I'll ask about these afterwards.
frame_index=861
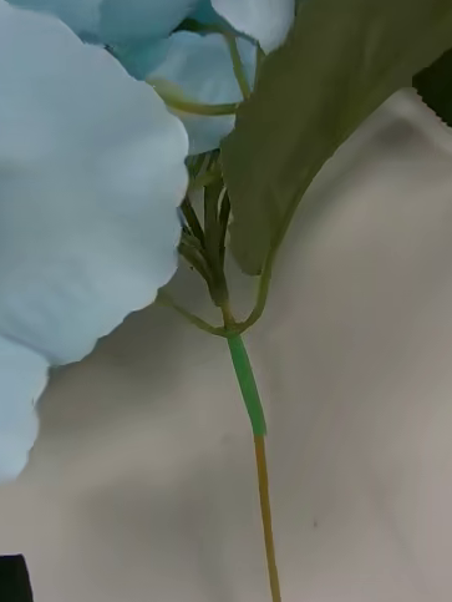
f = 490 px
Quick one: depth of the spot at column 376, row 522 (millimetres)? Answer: 188
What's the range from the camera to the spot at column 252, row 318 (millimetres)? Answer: 155
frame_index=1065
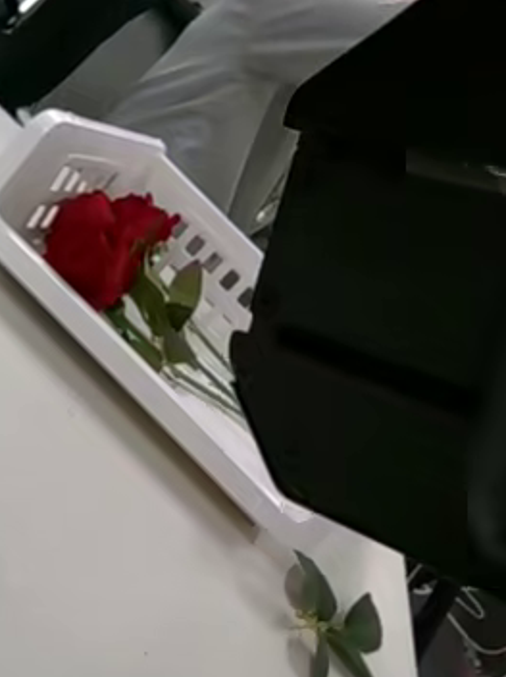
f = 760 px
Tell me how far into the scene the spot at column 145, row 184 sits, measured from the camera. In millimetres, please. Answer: 768
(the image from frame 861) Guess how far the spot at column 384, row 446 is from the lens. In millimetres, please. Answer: 183
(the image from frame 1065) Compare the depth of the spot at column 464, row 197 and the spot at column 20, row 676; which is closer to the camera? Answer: spot at column 464, row 197
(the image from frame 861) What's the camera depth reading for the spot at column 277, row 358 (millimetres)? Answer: 162
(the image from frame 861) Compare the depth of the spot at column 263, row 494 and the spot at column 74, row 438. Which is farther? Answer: spot at column 263, row 494
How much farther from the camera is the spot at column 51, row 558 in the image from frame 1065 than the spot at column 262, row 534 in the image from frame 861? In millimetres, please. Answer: 205
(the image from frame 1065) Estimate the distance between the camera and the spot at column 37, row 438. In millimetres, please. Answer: 449
